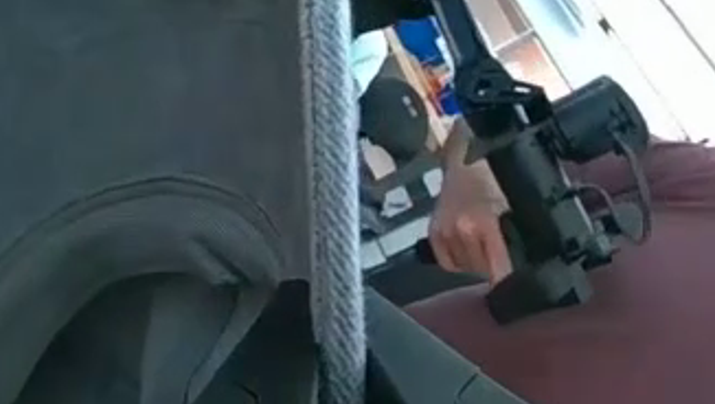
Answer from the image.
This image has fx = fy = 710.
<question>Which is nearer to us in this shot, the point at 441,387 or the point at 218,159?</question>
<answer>point at 441,387</answer>
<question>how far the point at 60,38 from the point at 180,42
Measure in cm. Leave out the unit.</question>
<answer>3.0</answer>
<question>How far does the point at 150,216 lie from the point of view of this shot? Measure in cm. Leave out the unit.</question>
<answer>15.0</answer>
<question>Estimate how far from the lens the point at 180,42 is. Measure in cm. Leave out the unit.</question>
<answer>14.6</answer>
